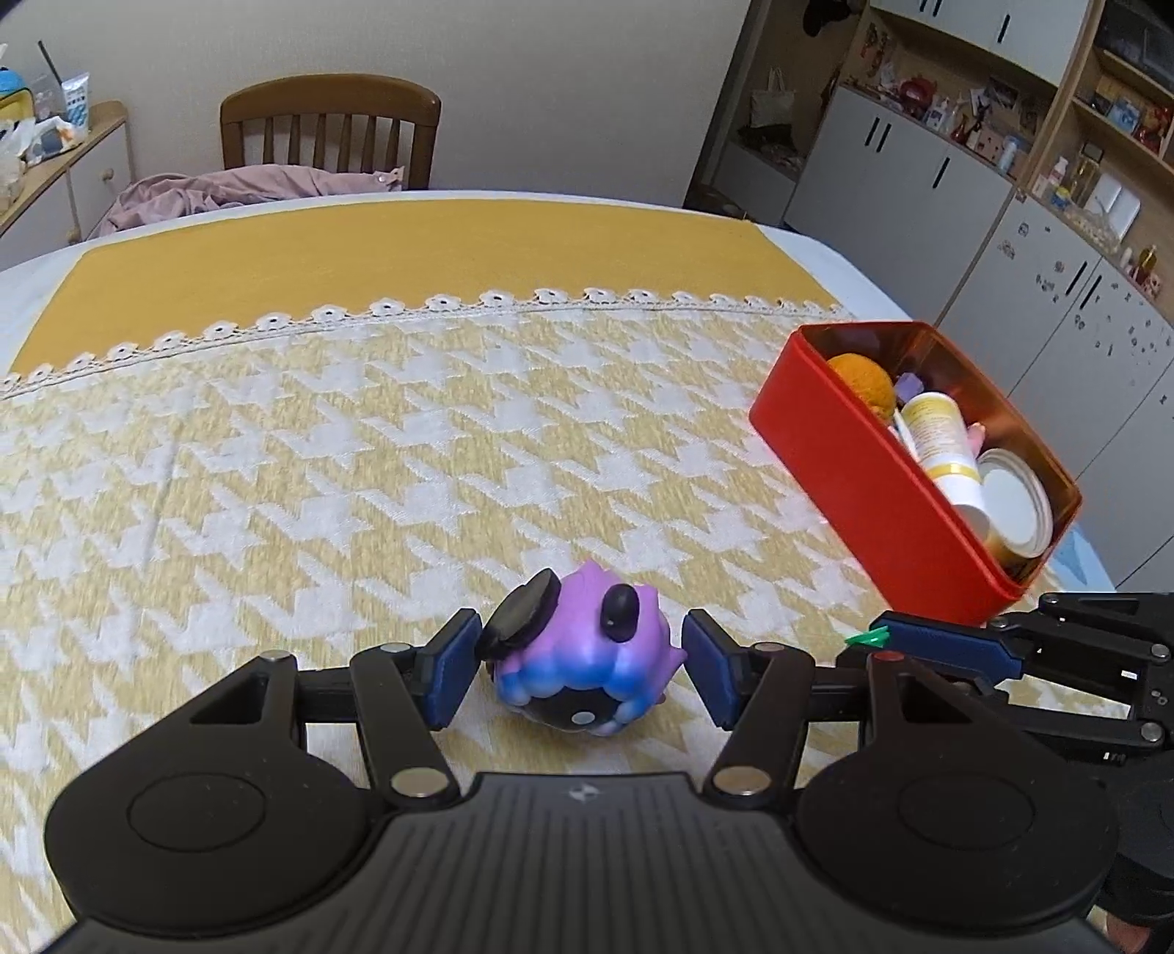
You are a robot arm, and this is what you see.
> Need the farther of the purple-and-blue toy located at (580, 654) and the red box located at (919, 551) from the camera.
the red box
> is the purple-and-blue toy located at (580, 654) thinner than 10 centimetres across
yes
